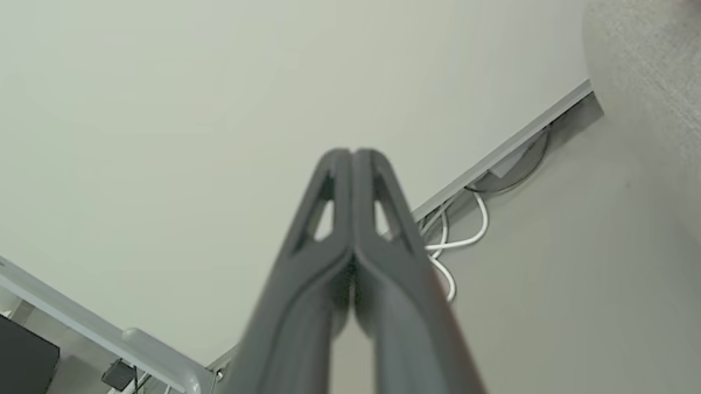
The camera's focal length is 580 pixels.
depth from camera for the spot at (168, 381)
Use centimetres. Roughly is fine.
116 centimetres
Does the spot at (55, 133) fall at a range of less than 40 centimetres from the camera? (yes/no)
No
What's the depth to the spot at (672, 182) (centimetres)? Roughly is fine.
33 centimetres
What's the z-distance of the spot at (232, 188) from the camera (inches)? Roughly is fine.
35 inches
